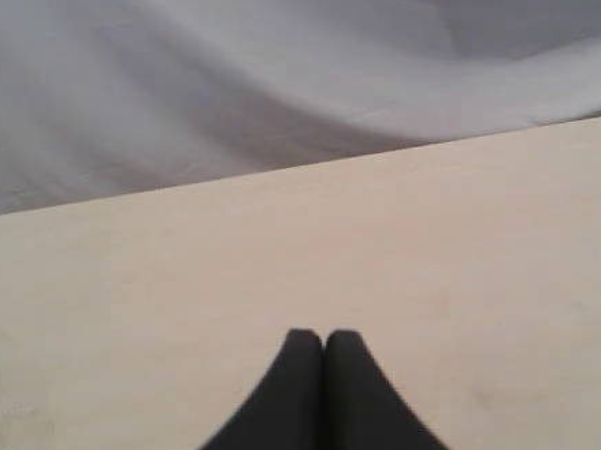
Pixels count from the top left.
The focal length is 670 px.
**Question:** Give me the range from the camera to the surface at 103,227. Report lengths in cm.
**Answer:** The distance between the lens and the surface at 103,227 is 67cm.

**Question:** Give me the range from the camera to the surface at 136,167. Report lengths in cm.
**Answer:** The distance between the lens and the surface at 136,167 is 131cm.

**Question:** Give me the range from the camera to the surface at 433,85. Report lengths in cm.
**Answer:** The distance between the lens and the surface at 433,85 is 125cm.

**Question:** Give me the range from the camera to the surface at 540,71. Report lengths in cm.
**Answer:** The distance between the lens and the surface at 540,71 is 125cm.

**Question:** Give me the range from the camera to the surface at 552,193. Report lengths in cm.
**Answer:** The distance between the lens and the surface at 552,193 is 59cm.

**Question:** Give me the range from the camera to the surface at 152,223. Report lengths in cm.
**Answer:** The distance between the lens and the surface at 152,223 is 67cm.

